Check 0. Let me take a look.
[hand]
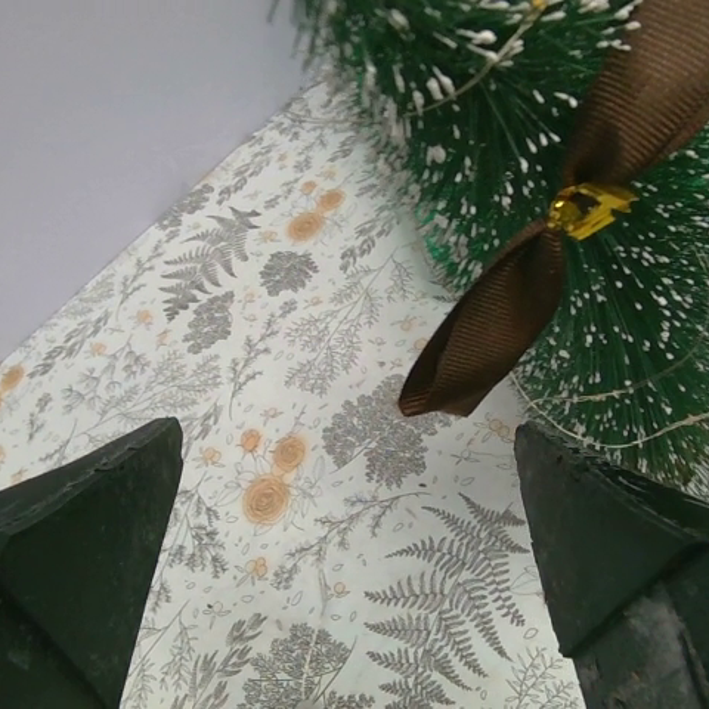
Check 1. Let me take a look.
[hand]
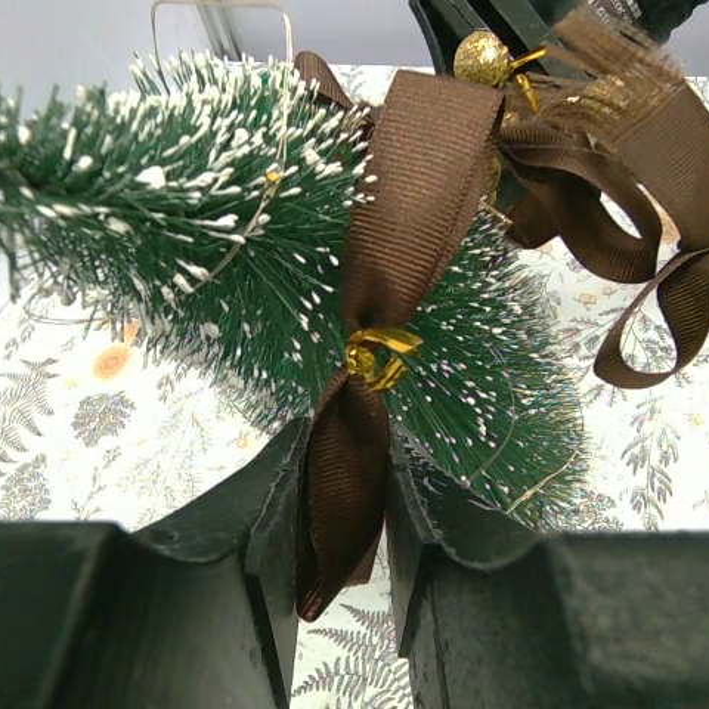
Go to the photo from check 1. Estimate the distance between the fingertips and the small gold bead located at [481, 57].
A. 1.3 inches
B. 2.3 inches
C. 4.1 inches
C
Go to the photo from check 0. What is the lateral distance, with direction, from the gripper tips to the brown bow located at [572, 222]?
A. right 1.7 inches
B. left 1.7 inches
A
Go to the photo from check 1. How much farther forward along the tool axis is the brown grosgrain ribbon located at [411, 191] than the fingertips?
0.3 inches
